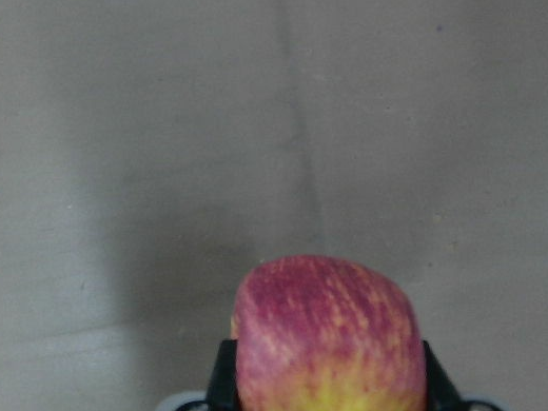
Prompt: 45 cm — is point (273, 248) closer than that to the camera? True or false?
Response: True

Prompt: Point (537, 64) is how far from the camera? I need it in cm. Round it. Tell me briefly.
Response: 19 cm or so.

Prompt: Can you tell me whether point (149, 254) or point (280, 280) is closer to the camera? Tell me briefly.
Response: Point (280, 280) is nearer.

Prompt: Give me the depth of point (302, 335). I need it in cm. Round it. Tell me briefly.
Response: About 12 cm from the camera.

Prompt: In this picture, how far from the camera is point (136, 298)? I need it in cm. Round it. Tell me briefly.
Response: Roughly 22 cm.

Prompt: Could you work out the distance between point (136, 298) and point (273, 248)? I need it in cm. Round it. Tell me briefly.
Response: That's roughly 7 cm.

